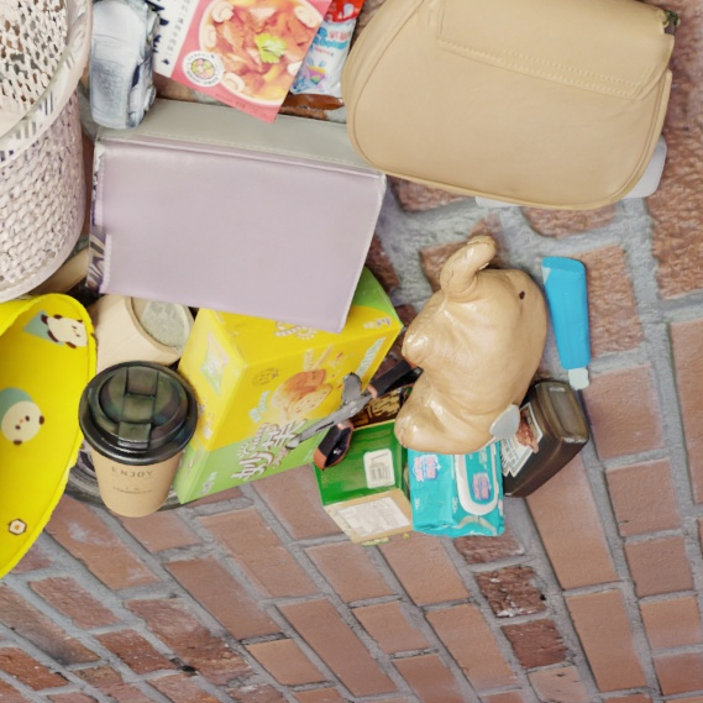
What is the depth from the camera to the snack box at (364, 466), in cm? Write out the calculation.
Edges: (372, 399), (379, 543)
Real size across the line of sight ≈ 13.9 cm
Apparent size = √((379 − 372)² + (543 − 399)²) = 144 px
Focal length ≈ 1130 px
Depth = focal length × real size ÷ apparent size = 1130 × 13.9 ÷ 144 = 109.1 cm
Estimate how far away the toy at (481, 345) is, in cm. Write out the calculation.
Edges: (520, 270), (417, 451)
Real size across the line of sight ≈ 17.1 cm
Apparent size = √((520 − 417)² + (451 − 270)²) = 208 px
Depth = focal length × real size ÷ apparent size = 1130 × 17.1 ÷ 208 = 92.9 cm
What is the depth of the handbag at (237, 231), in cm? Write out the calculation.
Edges: (92, 182), (375, 231)
Real size across the line of sight ≈ 20.6 cm
Apparent size = √((375 − 92)² + (231 − 182)²) = 287 px
Depth = focal length × real size ÷ apparent size = 1130 × 20.6 ÷ 287 = 81.1 cm
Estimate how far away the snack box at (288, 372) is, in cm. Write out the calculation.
Edges: (182, 374), (401, 320)
Real size across the line of sight ≈ 19.1 cm
Apparent size = √((401 − 182)² + (374 − 320)²) = 226 px
Depth = focal length × real size ÷ apparent size = 1130 × 19.1 ÷ 226 = 95.5 cm
